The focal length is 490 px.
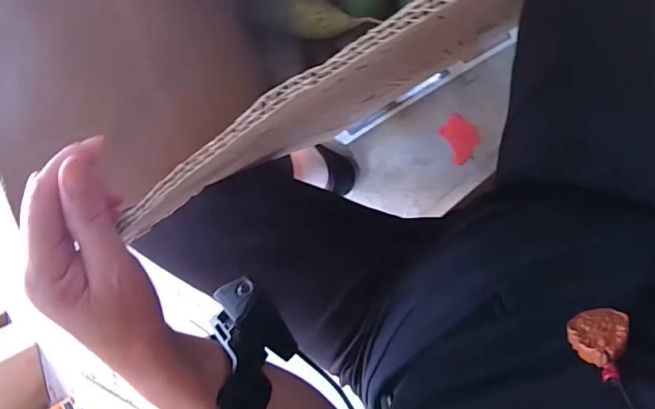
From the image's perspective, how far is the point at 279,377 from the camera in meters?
0.331

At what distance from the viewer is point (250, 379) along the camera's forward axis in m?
0.301

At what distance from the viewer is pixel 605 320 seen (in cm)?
23.5

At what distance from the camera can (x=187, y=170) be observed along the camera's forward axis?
0.195 m

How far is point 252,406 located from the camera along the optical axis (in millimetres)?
295

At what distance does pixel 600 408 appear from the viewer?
0.185 meters

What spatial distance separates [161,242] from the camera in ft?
1.392

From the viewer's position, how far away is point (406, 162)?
0.765 metres
